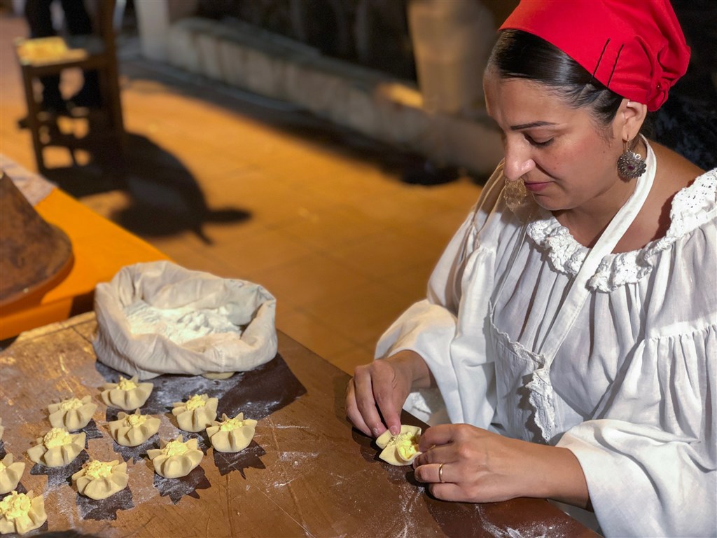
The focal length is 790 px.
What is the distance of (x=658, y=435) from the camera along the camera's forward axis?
1.31 metres

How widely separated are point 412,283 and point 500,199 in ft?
7.72

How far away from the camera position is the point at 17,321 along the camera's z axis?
178 cm

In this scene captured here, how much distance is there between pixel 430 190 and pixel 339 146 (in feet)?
3.16

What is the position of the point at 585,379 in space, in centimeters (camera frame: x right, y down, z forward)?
(42, 20, 145)

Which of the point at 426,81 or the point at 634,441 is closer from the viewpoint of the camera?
the point at 634,441

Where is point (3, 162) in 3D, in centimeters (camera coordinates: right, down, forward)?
(-110, -33, 245)

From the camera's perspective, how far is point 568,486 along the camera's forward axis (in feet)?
4.13

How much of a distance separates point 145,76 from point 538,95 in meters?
6.64

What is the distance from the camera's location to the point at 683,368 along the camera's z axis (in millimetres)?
1304

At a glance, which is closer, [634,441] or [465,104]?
[634,441]

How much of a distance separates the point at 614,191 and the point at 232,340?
0.78 metres

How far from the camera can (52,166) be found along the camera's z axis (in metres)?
5.57

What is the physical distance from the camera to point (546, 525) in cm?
118

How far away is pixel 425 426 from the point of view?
1430 mm

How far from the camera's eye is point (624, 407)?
136 cm

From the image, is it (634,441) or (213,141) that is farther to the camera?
(213,141)

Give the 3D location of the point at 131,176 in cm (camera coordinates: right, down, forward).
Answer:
(-157, -64, 550)

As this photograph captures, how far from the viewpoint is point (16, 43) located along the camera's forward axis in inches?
216

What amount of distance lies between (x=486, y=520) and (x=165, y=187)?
14.9ft

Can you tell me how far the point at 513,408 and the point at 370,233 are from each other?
9.83 ft

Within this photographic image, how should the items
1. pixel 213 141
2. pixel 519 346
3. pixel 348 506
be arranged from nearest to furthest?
pixel 348 506 → pixel 519 346 → pixel 213 141

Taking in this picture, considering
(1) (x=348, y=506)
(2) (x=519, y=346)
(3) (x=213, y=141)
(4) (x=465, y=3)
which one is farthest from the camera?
(3) (x=213, y=141)
